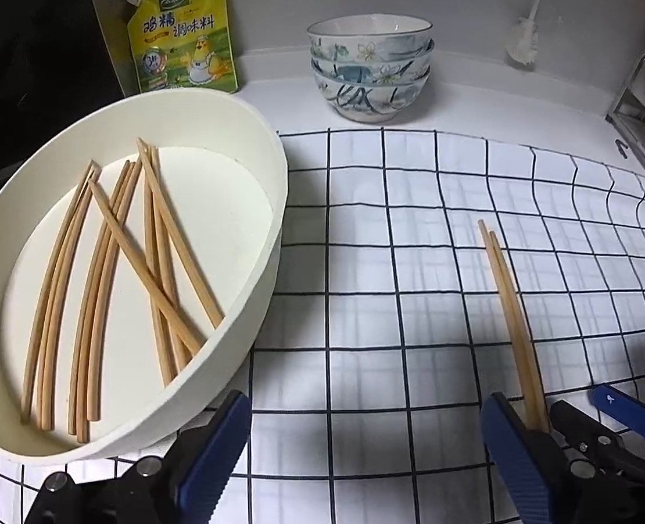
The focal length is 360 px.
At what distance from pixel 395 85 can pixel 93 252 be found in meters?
0.289

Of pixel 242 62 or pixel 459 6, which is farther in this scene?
pixel 242 62

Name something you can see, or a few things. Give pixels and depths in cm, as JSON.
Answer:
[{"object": "cream dish", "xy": [269, 238], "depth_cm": 16.5}, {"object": "cloth stand stacked patterned bowls", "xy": [371, 67], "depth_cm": 27.3}, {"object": "yellow pouch", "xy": [185, 32], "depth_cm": 34.0}]

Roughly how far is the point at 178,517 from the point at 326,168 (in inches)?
10.88

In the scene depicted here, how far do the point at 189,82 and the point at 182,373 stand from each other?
37.6 centimetres

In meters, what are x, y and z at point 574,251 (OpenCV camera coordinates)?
(0.217, -0.015, 0.254)

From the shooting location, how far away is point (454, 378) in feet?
0.664

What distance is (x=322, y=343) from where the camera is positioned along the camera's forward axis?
21.9 cm

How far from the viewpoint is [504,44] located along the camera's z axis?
1.159 ft

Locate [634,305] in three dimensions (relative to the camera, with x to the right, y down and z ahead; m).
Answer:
(0.269, 0.030, 0.220)

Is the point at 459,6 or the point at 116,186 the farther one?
the point at 459,6

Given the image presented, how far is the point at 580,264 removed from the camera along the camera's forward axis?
24.7 cm

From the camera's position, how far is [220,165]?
282mm

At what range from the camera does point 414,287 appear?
0.239m

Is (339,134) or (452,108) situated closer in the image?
(339,134)

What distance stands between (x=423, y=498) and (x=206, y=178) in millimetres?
275

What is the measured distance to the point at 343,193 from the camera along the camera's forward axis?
0.942ft

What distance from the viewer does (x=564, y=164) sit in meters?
0.276
